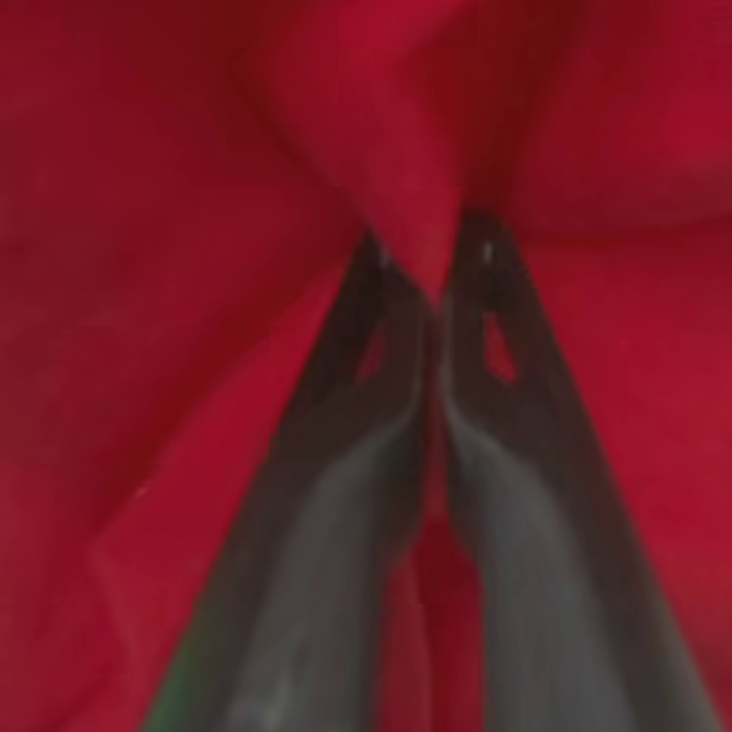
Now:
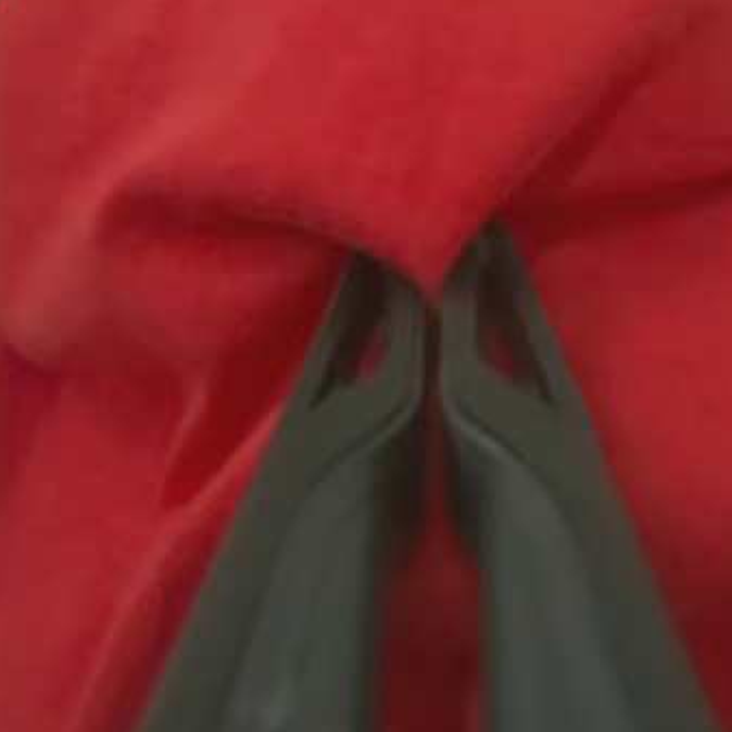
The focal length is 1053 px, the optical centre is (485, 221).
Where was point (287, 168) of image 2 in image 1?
moved
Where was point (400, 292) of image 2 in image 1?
on the gripper
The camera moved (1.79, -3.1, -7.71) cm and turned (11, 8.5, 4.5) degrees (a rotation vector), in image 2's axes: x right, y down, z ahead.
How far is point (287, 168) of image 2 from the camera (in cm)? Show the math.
Match in image 1: it moved, so can't triangulate
Estimated depth ≈ 9.9 cm
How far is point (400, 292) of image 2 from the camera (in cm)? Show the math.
Match in image 1: it moves with the camera, so can't triangulate
Estimated depth ≈ 9.5 cm
